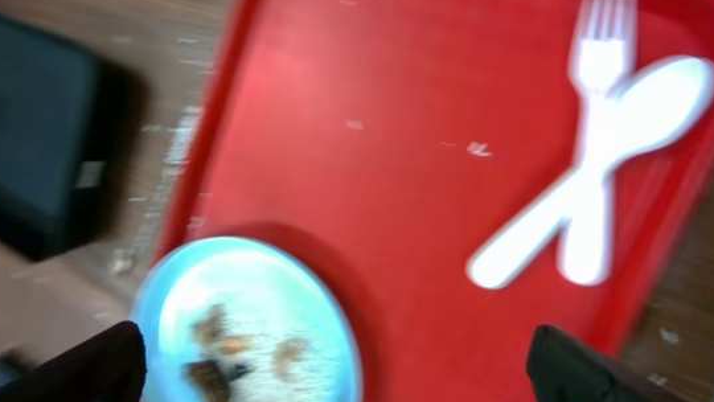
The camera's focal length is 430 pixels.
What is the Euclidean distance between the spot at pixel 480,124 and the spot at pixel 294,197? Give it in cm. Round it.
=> 13cm
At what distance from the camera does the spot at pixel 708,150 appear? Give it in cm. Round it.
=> 22cm
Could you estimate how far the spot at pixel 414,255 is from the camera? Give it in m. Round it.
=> 0.28m
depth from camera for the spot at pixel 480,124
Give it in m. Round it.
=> 0.27m
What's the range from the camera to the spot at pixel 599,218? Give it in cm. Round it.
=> 24cm
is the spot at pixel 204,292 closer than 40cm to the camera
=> yep
